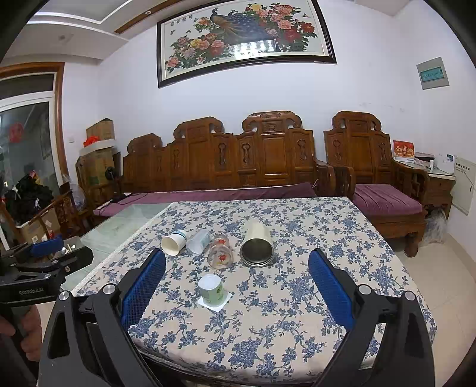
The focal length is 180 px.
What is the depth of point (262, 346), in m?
0.25
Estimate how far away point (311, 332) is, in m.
0.26
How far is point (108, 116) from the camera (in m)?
1.84
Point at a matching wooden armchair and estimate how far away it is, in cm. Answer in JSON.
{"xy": [387, 190], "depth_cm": 109.3}
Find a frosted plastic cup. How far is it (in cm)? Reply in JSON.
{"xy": [210, 285], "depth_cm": 34.8}
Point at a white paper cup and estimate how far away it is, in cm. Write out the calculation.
Pixel: (172, 243)
Opposite edges: (170, 234), (179, 252)
Size in the image = √((179 − 170)² + (252 − 234)²) = 20 px
Actual size ≈ 6.3 cm
Depth = focal length × actual size / size in the image = 180 × 6.3 / 20 = 56.7 cm
